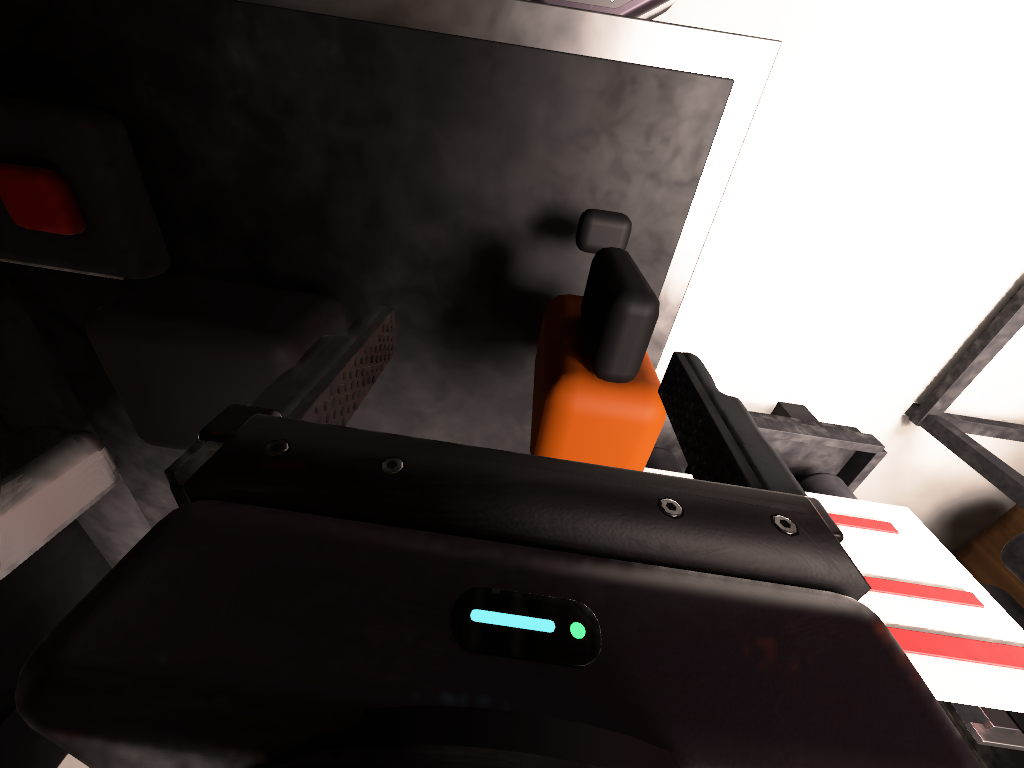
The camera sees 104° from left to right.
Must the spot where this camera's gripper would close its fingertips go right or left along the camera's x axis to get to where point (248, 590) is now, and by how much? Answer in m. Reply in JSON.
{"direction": "left", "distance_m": 0.041}

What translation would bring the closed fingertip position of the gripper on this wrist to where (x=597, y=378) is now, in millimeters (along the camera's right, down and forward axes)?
(44, 10, 78)

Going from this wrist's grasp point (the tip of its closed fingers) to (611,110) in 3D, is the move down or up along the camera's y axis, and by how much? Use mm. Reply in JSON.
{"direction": "up", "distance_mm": 231}

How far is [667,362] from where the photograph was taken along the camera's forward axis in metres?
1.45

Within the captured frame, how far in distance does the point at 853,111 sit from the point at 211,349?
4.837 feet

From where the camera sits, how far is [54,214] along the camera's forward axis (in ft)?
1.18

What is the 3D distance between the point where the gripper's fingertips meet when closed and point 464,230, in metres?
0.31

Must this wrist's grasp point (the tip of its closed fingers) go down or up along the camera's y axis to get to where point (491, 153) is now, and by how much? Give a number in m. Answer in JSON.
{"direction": "up", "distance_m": 0.208}

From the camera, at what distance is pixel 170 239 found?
453 millimetres

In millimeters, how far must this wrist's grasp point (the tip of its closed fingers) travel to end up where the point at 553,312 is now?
177

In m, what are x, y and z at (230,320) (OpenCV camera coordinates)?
(-0.238, -0.054, 0.338)

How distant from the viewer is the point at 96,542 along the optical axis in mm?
822

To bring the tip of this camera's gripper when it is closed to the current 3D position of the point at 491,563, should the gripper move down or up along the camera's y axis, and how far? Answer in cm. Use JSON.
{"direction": "down", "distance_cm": 3.9}

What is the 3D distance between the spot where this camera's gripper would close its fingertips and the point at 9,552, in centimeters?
29.1

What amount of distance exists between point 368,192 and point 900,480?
88.16 inches

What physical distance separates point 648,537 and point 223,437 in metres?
0.09

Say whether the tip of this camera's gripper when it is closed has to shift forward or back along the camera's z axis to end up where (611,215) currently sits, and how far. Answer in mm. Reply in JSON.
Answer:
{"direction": "forward", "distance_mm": 171}

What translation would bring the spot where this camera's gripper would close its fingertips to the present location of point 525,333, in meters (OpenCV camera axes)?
(0.009, -0.048, 0.320)

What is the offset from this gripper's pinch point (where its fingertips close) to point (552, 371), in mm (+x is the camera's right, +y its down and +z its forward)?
(18, 6, 91)

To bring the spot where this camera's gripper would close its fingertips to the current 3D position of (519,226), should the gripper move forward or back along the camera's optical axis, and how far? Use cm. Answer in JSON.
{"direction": "forward", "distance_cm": 25.4}
